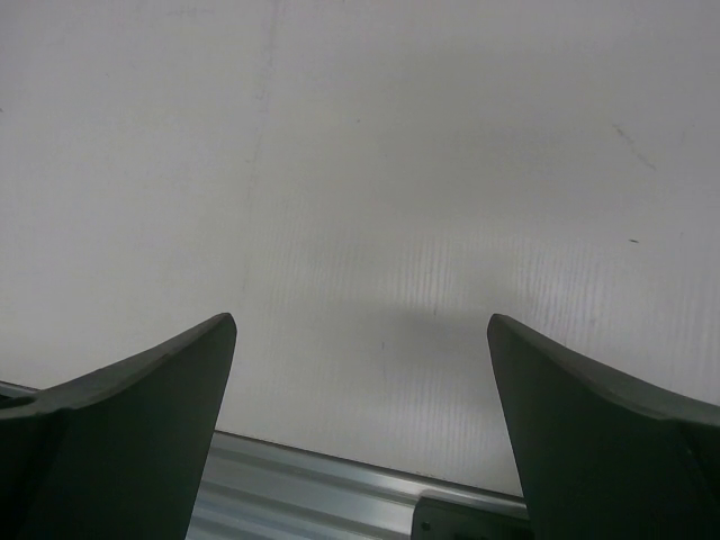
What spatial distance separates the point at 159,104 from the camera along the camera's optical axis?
391 millimetres

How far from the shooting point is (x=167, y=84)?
390mm

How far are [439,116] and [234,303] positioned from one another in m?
0.218

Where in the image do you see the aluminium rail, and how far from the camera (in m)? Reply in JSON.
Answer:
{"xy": [338, 495], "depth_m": 0.331}

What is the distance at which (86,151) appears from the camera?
0.411 metres

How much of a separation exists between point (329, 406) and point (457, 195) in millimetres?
186

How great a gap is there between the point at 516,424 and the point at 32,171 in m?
0.499

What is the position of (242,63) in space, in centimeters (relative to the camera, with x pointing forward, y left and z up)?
(37.1, 10.1, 18.1)

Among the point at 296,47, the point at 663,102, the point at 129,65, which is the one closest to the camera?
the point at 663,102

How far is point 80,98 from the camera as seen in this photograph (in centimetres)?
41.6

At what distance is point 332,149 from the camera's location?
346mm

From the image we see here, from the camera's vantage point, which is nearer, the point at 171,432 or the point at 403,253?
the point at 171,432

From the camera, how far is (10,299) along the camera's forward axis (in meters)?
0.427

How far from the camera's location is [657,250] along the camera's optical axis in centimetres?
28.5

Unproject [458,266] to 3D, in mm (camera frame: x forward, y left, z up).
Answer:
(317, -70, 7)

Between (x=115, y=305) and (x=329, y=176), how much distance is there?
228mm

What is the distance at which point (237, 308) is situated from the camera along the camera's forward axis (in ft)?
1.183

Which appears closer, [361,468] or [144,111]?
[361,468]
